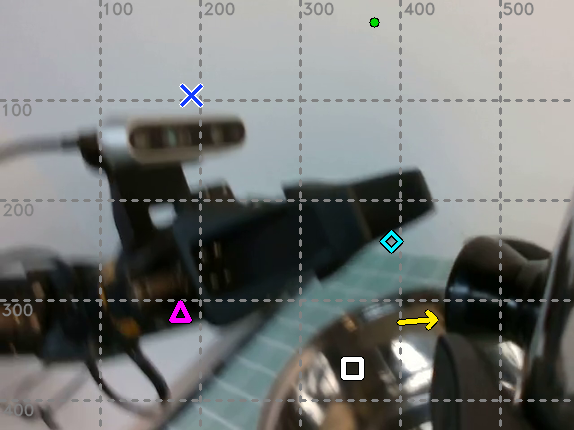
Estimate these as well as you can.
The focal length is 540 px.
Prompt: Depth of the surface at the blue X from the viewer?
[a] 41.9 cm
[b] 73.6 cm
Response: b

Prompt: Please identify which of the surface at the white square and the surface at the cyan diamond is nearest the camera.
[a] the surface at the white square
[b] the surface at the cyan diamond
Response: a

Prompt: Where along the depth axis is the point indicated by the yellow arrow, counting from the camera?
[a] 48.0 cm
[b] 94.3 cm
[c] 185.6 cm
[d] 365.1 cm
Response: a

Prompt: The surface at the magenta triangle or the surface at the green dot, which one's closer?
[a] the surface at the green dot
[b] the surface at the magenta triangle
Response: b

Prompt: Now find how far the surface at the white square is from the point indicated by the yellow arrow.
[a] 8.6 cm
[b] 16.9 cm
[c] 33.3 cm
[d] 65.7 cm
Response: a

